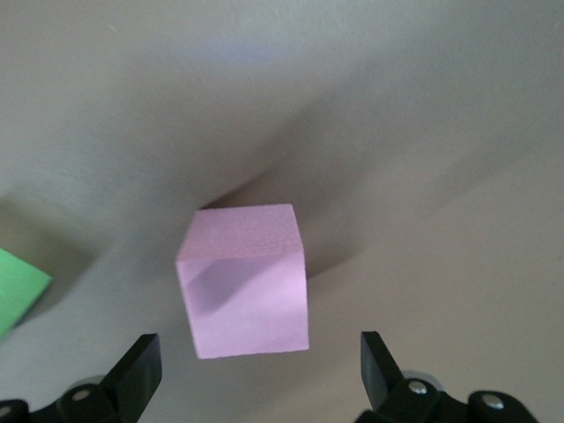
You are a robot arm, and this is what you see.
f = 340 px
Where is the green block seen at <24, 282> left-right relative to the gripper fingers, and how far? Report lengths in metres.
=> left: 0.150 m
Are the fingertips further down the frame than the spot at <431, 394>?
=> no
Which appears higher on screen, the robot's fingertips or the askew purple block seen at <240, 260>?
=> the askew purple block seen at <240, 260>
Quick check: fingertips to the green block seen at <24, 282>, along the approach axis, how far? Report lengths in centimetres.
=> approximately 4.9 cm
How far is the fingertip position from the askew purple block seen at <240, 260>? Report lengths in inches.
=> approximately 1.7 in
